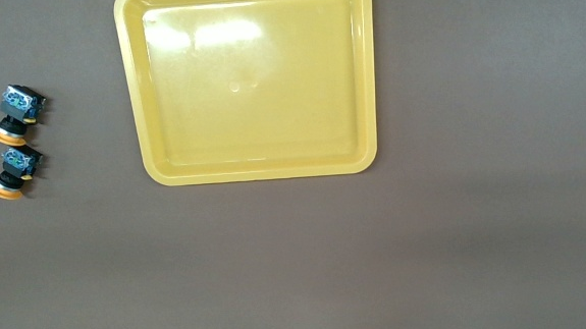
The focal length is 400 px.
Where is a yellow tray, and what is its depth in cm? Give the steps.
Pixel: (250, 67)
Opposite edges: (129, 86), (373, 68)
Size in pixels = sqrt((373 - 129)^2 + (86 - 68)^2) = 245 px
Physical size: about 33.0 cm
Depth = focal length * physical size / size in pixels = 400 * 33.0 / 245 = 53.9 cm
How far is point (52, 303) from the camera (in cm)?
64.4
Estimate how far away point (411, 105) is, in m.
0.561
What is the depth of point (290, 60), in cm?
54.8
